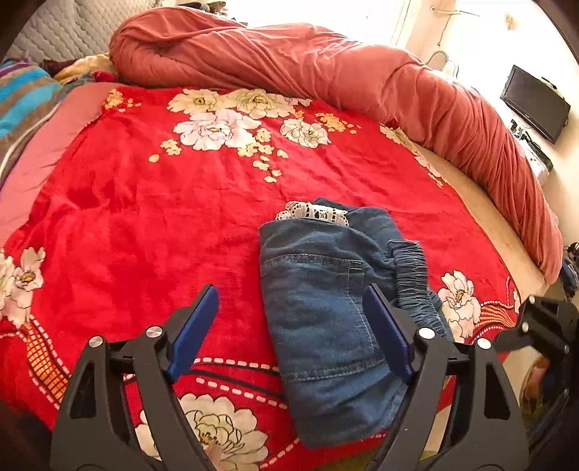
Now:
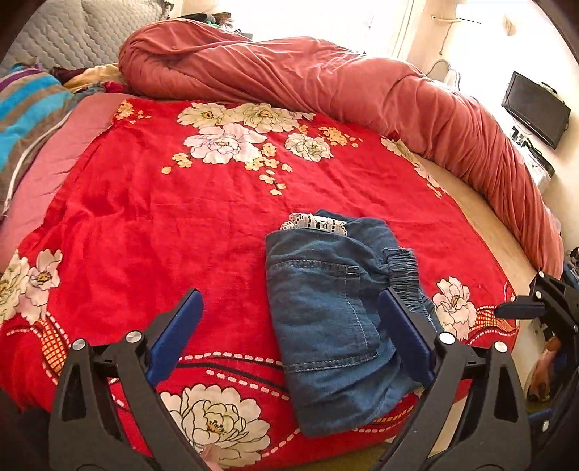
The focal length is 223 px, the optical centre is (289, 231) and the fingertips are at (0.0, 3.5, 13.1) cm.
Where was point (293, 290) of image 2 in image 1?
[290, 288]
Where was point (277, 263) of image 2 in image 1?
[273, 258]
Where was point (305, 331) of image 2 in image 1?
[304, 334]
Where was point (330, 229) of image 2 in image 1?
[330, 219]
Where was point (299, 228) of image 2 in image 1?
[296, 218]
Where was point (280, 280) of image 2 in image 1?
[276, 276]
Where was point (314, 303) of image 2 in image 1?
[314, 302]
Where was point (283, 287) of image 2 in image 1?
[279, 285]
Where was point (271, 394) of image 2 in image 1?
[268, 403]
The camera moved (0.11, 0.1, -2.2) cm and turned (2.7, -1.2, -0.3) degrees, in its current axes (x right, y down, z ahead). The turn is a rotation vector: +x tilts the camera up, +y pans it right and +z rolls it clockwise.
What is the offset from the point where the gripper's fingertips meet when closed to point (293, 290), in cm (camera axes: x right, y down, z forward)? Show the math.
Match in image 1: (290, 288)
Lens distortion: small
Corrected for the turn = (290, 288) rotated by (-2.7, 1.2, 0.3) degrees = (294, 299)
Disparity in y = 299 - 290 = 9 px, too small to triangulate
Depth ≈ 18.3 cm
Right of the camera = (x - centre x) · depth / focal length = (293 - 289) · 18.3 / 223 = 0.3 cm
Down from the camera = (y - centre y) · depth / focal length = (290 - 231) · 18.3 / 223 = 4.8 cm
From the fingertips = (right, down, depth) - fingertips = (0.3, 4.8, 18.3) - (0.0, 3.5, 13.1) = (0.3, 1.3, 5.2) cm
Between the fingers? no
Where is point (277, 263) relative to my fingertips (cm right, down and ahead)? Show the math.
Match in image 1: (273, 258)
Lens distortion: small
Corrected for the turn = (273, 258) rotated by (-2.7, 1.2, 0.3) degrees = (277, 269)
Disparity in y = 269 - 263 = 6 px, too small to triangulate
Depth ≈ 20.7 cm
Right of the camera = (x - centre x) · depth / focal length = (277 - 289) · 20.7 / 223 = -1.1 cm
Down from the camera = (y - centre y) · depth / focal length = (263 - 231) · 20.7 / 223 = 3.0 cm
From the fingertips = (right, down, depth) - fingertips = (-1.1, 3.0, 20.7) - (0.0, 3.5, 13.1) = (-1.1, -0.5, 7.6) cm
Between the fingers? no
